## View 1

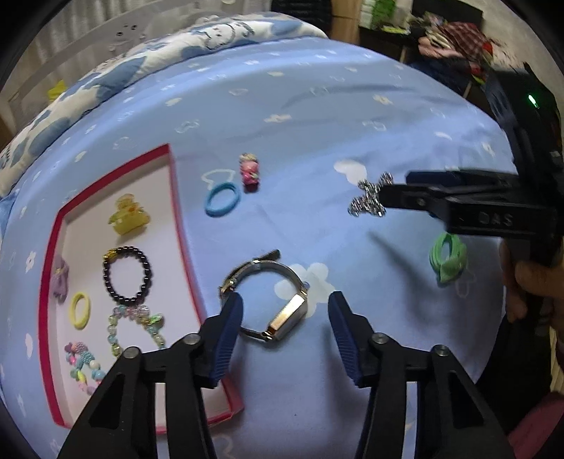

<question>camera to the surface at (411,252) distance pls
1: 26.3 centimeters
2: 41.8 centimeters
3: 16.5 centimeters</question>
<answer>3</answer>
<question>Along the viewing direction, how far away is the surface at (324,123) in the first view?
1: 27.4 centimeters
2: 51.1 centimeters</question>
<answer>1</answer>
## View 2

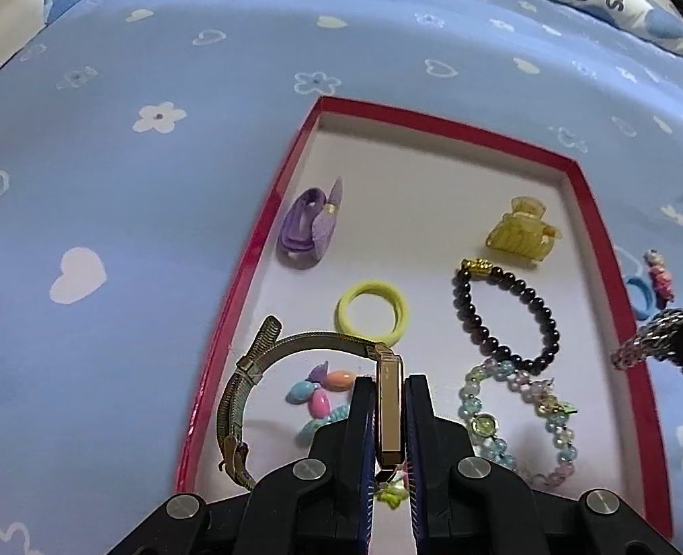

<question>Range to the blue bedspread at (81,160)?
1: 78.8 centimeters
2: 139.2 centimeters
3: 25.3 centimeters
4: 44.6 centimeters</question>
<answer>3</answer>
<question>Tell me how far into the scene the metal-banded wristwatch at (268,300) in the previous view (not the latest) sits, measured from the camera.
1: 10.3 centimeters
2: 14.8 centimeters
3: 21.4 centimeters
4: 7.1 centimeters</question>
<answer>2</answer>
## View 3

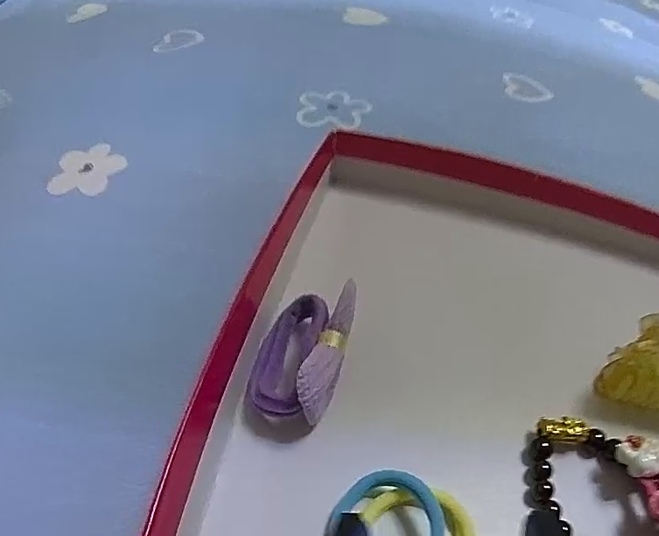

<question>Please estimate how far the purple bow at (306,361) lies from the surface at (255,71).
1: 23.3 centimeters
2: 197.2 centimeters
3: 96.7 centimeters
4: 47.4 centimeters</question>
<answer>1</answer>
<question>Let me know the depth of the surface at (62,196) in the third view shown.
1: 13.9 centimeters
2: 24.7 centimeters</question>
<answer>2</answer>
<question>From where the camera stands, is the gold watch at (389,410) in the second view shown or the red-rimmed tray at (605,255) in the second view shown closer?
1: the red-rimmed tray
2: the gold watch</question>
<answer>2</answer>
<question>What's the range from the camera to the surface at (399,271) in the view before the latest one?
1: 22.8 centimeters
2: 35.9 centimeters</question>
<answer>1</answer>
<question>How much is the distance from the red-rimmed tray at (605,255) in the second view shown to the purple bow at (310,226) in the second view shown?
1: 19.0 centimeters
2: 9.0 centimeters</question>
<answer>1</answer>
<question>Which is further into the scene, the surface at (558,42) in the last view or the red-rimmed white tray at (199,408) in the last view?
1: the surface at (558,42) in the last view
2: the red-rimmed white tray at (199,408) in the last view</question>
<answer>1</answer>
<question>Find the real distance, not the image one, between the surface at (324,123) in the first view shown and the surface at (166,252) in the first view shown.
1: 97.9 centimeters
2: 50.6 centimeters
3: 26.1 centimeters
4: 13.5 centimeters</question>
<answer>3</answer>
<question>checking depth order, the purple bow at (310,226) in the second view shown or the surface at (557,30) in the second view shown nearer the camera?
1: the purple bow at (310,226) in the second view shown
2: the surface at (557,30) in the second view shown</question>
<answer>1</answer>
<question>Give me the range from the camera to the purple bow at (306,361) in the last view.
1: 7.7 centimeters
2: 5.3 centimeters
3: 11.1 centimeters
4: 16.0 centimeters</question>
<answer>4</answer>
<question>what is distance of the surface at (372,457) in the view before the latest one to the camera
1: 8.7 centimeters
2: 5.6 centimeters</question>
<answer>1</answer>
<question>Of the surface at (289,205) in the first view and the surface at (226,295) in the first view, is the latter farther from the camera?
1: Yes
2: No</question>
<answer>2</answer>
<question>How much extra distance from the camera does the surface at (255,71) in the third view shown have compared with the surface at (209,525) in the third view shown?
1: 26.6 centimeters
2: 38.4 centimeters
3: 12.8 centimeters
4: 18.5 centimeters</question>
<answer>4</answer>
